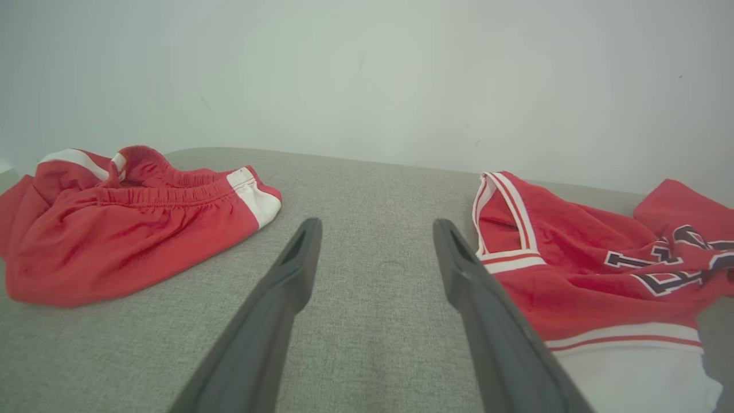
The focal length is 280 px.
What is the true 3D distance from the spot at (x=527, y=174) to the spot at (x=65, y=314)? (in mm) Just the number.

767

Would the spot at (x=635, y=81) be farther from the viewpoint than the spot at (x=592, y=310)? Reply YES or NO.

YES

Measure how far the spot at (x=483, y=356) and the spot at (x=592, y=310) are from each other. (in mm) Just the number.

179

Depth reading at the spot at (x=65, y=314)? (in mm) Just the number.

185

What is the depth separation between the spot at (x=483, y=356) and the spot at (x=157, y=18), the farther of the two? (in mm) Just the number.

424

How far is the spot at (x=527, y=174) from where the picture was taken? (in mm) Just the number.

642

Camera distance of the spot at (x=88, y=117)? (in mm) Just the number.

581

